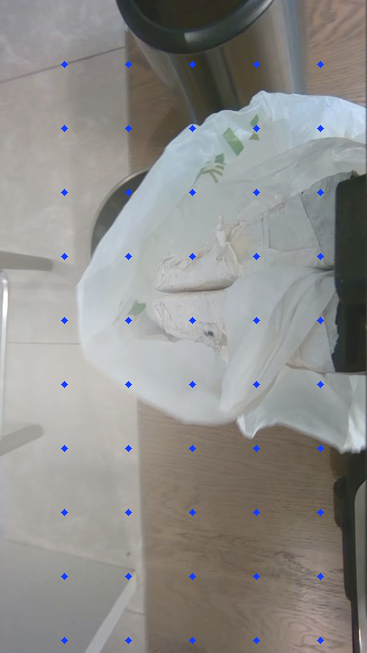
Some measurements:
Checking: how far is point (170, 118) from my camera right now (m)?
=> That's 0.721 metres.
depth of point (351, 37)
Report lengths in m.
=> It's about 0.619 metres away.
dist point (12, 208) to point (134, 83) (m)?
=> That's roughly 0.401 metres.
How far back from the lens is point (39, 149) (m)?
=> Looks like 0.828 metres.
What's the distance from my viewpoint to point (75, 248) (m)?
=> The camera is 0.811 metres from point (75, 248).
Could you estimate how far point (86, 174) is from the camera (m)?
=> Point (86, 174) sits about 0.791 metres away.
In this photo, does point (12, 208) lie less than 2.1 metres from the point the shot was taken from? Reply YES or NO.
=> YES
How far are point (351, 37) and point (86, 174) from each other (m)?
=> Somewhere around 0.563 metres.
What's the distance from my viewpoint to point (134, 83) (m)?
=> Its depth is about 0.741 metres.
